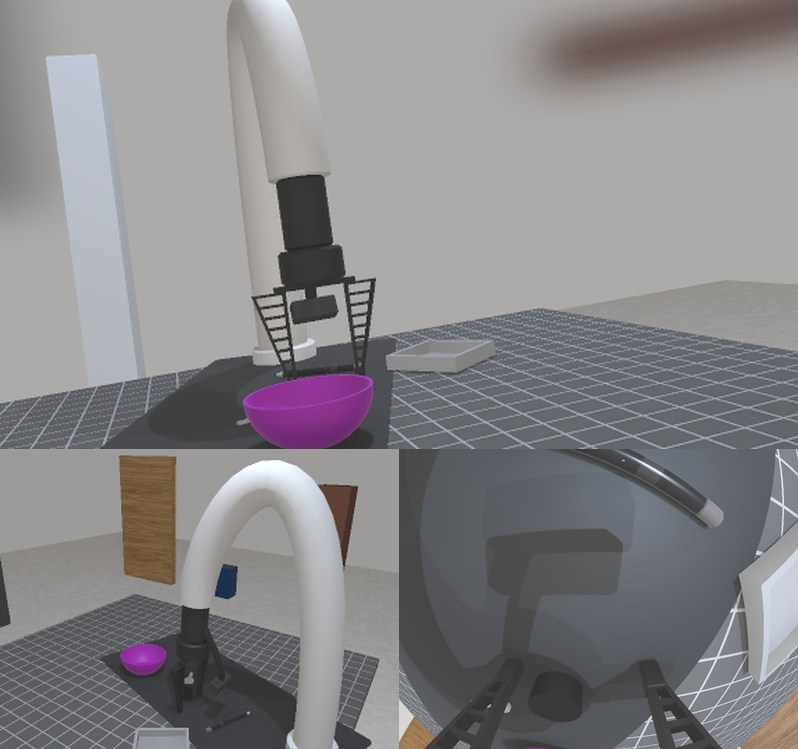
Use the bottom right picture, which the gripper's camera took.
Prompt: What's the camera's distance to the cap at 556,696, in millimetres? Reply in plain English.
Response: The camera sees the cap at 556,696 at a depth of 77 millimetres.

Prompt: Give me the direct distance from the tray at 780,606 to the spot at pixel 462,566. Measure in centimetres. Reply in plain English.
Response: Measured point to point, the tray at 780,606 and the spot at pixel 462,566 are 20 centimetres apart.

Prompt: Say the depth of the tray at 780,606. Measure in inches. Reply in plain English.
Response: The distance between the lens and the tray at 780,606 is 3 inches.

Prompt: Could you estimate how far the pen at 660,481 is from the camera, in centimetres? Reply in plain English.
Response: In camera coordinates, the pen at 660,481 has a depth of 5 centimetres.

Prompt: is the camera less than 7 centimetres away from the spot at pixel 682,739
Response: no

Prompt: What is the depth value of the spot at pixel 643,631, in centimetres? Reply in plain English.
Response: Seen from the camera, the spot at pixel 643,631 lies at a depth of 8 centimetres.

